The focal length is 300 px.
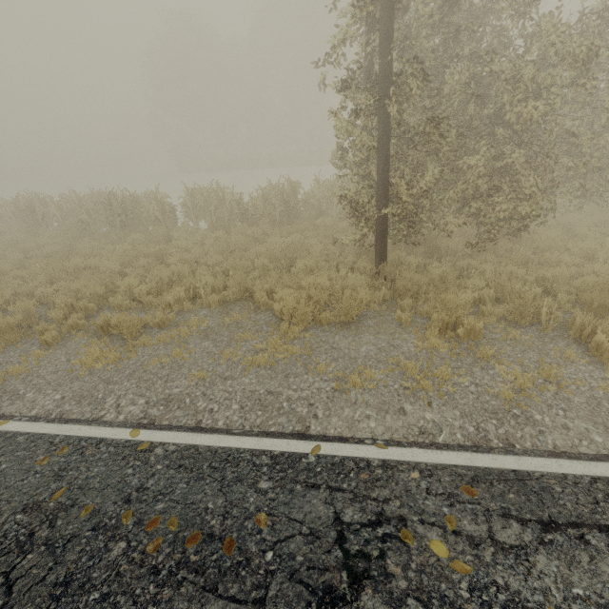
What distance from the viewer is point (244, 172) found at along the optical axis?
113 feet

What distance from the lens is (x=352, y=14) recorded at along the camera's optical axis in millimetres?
5738

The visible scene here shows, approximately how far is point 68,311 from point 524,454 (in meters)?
8.92

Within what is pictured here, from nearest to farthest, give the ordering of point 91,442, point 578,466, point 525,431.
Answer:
point 578,466, point 525,431, point 91,442

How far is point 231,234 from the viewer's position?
1141 cm

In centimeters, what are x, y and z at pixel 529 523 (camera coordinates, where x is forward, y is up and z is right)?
(268, -193, 198)

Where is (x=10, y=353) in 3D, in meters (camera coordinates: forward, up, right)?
(6.14, -0.99, -5.92)

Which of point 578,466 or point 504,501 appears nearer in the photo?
point 504,501

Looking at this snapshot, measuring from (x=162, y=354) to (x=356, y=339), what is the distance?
11.8 ft

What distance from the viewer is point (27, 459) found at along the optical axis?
3.73 meters

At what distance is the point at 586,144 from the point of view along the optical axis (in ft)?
23.5

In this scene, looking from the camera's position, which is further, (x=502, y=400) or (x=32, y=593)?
(x=502, y=400)

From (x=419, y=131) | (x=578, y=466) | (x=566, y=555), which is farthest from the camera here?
(x=419, y=131)

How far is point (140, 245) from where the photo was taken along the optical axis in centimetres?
1009

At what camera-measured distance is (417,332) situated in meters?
5.46

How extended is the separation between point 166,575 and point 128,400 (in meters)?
2.74

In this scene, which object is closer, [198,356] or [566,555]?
[566,555]

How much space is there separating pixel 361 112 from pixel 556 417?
605 cm

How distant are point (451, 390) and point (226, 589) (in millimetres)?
3430

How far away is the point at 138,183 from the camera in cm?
3500

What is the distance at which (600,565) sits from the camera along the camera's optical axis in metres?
2.39

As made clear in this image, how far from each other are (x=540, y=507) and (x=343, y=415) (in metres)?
2.11

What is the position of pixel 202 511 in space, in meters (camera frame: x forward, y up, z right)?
(3.00, -2.04, -1.01)
